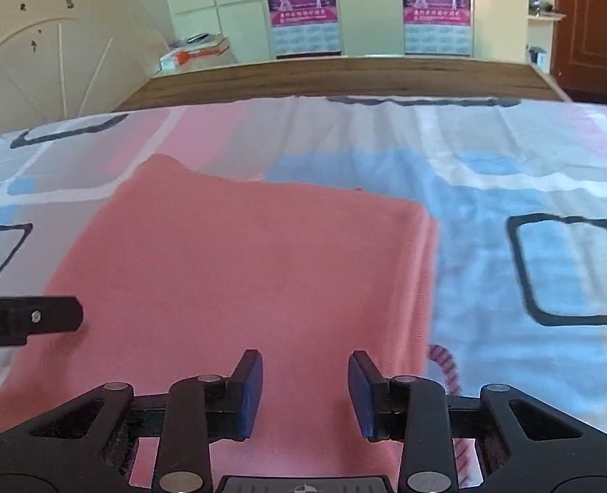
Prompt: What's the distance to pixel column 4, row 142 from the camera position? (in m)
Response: 0.629 m.

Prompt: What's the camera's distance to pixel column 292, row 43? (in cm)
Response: 228.2 cm.

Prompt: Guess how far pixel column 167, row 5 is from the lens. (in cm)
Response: 217.4 cm.

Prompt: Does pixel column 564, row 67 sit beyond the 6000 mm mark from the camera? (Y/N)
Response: N.

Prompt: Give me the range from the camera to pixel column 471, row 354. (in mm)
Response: 223 mm.

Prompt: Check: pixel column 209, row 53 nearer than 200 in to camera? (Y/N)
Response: Y.

